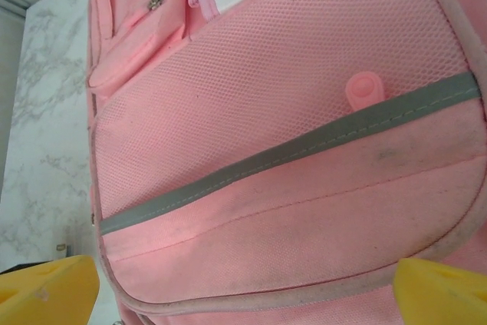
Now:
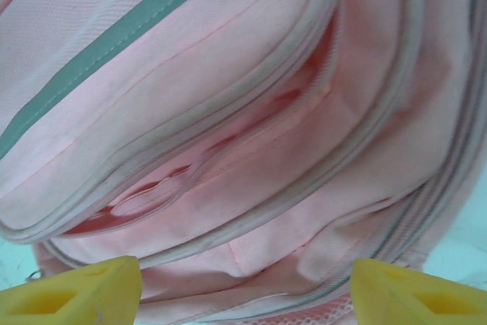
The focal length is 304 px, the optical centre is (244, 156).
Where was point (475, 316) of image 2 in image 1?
on the gripper
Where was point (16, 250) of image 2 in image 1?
hidden
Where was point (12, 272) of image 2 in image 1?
hidden
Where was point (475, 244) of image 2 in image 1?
out of view
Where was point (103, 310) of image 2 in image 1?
on the gripper
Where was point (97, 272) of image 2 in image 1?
on the gripper
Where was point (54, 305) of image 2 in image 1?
on the gripper
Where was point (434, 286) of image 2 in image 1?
on the gripper
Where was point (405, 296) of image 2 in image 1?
on the gripper
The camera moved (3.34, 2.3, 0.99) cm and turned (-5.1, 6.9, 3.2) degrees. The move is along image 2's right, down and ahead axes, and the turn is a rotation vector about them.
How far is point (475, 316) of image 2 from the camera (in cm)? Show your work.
Match in image 1: it moves with the camera, so can't triangulate
Depth by eye ≈ 6.0 cm
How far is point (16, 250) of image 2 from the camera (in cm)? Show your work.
Match in image 1: hidden, so can't triangulate
Depth by eye ≈ 36.7 cm
